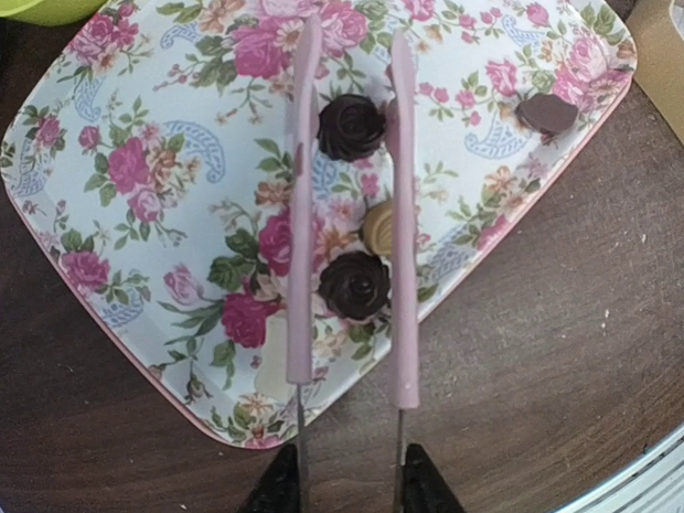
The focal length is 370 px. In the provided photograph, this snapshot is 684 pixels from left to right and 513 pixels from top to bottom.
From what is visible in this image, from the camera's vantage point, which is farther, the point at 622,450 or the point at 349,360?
the point at 622,450

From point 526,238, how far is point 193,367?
6.64 inches

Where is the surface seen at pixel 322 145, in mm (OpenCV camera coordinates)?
(-8, -46, 149)

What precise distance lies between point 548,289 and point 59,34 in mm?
310

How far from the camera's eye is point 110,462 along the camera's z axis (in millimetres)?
168

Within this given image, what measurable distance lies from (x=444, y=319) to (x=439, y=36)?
133 millimetres

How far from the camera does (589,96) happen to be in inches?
5.89

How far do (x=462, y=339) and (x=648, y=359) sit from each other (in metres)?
0.136

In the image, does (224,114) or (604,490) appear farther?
(604,490)

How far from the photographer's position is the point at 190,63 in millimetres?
149

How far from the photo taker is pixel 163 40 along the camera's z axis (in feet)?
0.484

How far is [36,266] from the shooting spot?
159 mm

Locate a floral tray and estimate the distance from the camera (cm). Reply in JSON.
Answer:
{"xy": [129, 214], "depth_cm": 15.3}

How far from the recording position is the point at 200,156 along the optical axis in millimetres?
152

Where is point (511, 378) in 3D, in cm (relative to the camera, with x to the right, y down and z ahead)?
(8.6, 6.2, 16.9)

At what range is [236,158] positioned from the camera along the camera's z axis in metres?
0.153

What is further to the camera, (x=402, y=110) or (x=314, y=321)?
(x=314, y=321)

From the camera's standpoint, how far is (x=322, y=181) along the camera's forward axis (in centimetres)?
15.4
